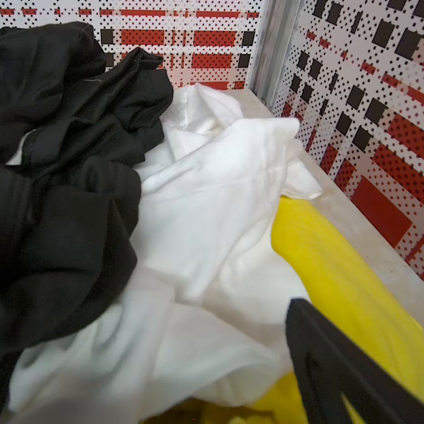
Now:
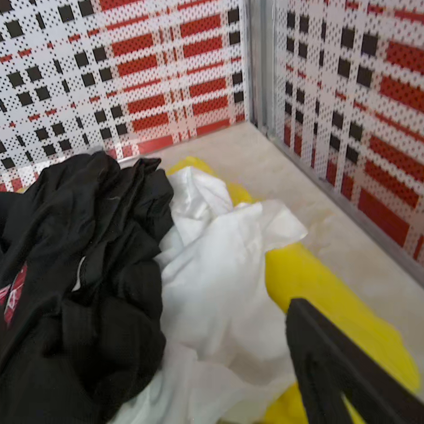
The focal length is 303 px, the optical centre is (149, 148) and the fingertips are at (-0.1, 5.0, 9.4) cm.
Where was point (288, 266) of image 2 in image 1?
[298, 221]
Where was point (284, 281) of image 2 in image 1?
[292, 237]
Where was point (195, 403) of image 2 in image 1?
[171, 357]
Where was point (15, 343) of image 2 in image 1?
out of view
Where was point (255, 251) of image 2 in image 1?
[274, 182]
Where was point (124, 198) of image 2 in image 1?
[107, 84]
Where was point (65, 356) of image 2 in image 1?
out of view
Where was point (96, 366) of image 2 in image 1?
[20, 260]
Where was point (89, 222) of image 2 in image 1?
[54, 94]
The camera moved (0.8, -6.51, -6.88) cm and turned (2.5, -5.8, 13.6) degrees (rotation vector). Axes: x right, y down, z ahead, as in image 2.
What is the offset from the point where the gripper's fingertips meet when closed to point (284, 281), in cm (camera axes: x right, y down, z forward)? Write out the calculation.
In image 1: (292, 237)
Lens distortion: small
With the camera's turn undone = (292, 237) rotated by (-2.5, 5.8, -13.6) degrees = (354, 214)
Parallax in x = 354 - 284 = 70 px
Pixels from centre = 354 - 149 = 205 px
Depth = (focal length * move right - pixels from centre * move ahead) / parallax = (303 * 0.8 - 205 * (-6.88)) / 70 = (242.4 - (-1410.4)) / 70 = 1652.8 / 70 = 23.6 cm
Right of the camera ~ 10.5 cm
Down from the camera ~ 9.7 cm
Offset = (right, down, depth) - fingertips = (10.5, 9.7, 23.6) - (-0.1, 5.0, 9.4) = (10.6, 4.7, 14.2) cm
Between the fingers? no
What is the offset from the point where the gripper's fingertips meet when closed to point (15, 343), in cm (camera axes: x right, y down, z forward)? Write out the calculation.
In image 1: out of view, so can't triangulate
Estimated depth ~ 17.5 cm
Right of the camera ~ -7.8 cm
Down from the camera ~ 10.6 cm
Offset = (right, down, depth) - fingertips = (-7.8, 10.6, 17.5) - (-0.1, 5.0, 9.4) = (-7.7, 5.6, 8.1) cm
Between the fingers? no
